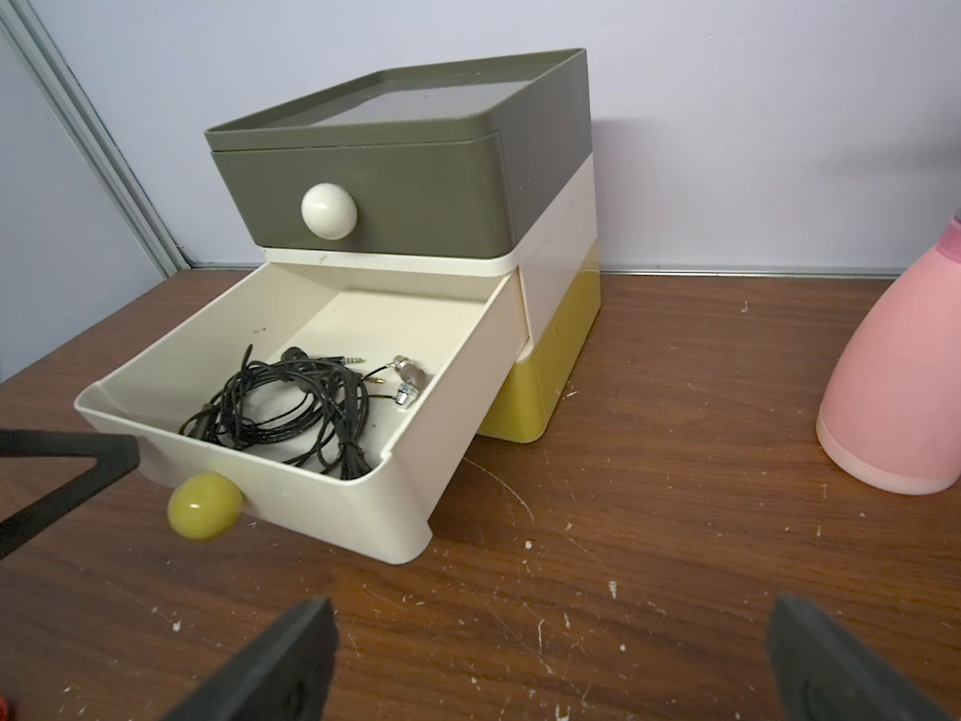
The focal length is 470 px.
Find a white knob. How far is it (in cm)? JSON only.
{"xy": [326, 204], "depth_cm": 26.5}
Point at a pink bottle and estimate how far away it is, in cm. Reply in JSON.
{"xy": [910, 404], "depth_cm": 26.3}
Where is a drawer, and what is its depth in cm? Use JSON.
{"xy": [448, 320], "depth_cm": 34.6}
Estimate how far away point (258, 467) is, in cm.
20.9
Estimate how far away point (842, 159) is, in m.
0.438
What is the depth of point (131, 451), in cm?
23.1
